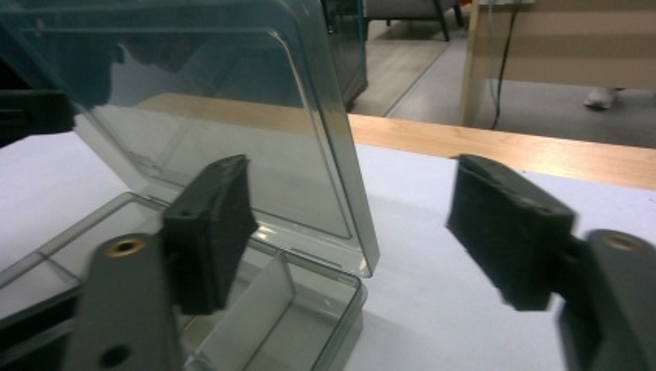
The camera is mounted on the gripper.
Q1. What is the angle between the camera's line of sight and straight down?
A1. 53°

